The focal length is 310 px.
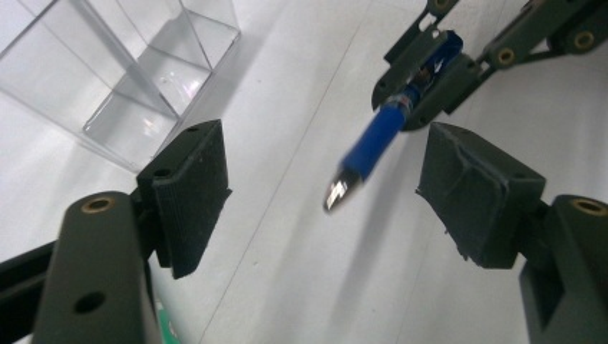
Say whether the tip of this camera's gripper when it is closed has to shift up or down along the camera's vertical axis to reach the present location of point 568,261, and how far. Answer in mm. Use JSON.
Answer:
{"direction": "down", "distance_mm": 22}

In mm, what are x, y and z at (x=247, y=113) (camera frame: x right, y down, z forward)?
(-38, -39, 207)

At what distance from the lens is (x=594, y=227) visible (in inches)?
2.54

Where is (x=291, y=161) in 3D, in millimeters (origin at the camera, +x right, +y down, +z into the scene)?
(-8, -7, 194)

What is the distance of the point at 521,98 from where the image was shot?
0.206 meters

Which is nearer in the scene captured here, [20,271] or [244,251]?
[20,271]

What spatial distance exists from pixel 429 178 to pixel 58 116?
0.237 metres

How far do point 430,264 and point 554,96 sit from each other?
0.473 feet

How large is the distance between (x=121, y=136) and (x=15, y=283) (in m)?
0.159

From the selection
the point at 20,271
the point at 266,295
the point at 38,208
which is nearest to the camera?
the point at 20,271

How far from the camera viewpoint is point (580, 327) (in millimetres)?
54

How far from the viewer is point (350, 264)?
0.565ft

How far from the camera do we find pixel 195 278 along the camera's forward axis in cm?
17.1

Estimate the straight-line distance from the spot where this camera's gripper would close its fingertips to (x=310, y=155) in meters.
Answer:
0.088

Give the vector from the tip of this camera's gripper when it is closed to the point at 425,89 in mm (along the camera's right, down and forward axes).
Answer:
(49, -32, 29)

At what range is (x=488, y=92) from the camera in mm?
208

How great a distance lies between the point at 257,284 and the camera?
0.556 ft

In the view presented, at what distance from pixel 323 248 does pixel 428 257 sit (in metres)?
0.058

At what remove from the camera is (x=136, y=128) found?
205 millimetres

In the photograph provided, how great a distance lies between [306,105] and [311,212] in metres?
0.073

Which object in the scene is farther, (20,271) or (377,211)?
(377,211)

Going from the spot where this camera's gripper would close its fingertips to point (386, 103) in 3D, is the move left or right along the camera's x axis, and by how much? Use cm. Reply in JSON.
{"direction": "right", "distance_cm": 3.0}

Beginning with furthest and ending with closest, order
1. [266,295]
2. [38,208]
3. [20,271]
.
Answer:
[38,208] → [266,295] → [20,271]

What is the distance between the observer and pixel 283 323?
0.534 ft

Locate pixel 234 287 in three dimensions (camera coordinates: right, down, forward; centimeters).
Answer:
(-3.8, 6.3, 16.9)

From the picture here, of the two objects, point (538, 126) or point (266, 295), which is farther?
point (538, 126)

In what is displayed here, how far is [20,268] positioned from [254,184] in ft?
0.425
